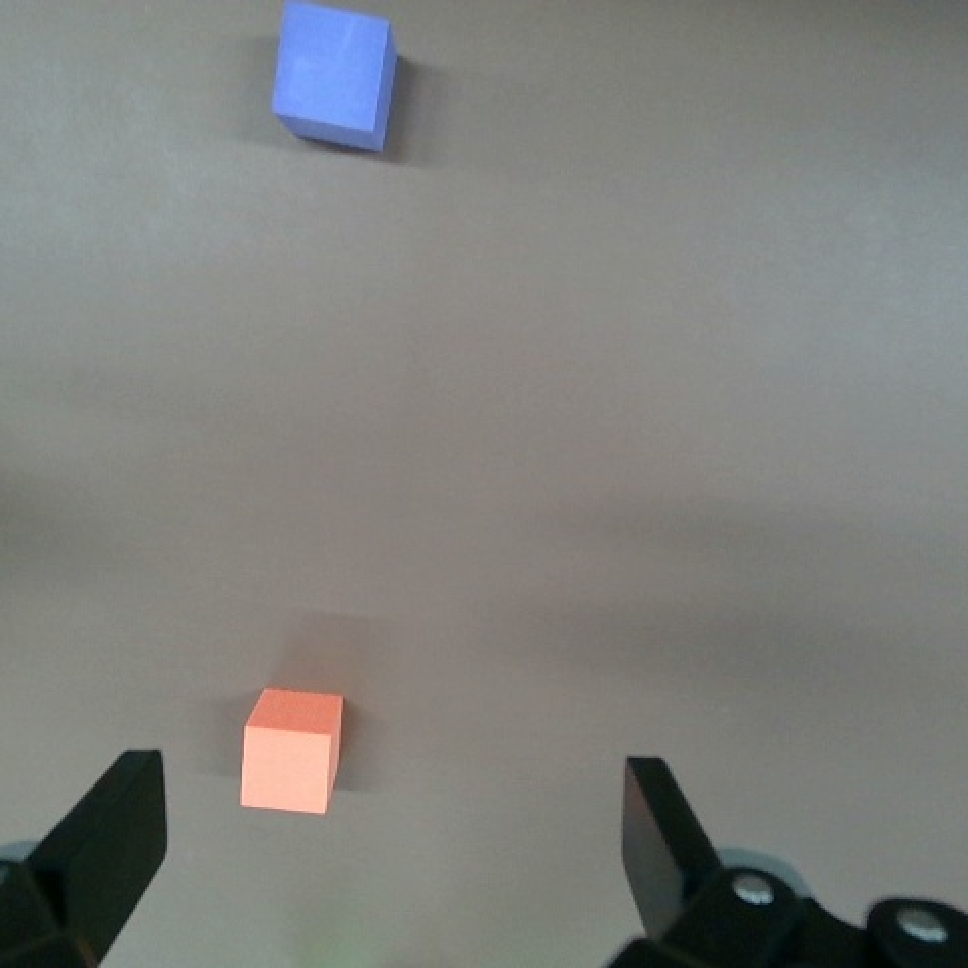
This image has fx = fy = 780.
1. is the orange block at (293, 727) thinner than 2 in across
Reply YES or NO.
NO
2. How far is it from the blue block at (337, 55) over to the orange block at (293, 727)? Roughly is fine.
approximately 17 in
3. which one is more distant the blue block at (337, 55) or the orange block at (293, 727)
the orange block
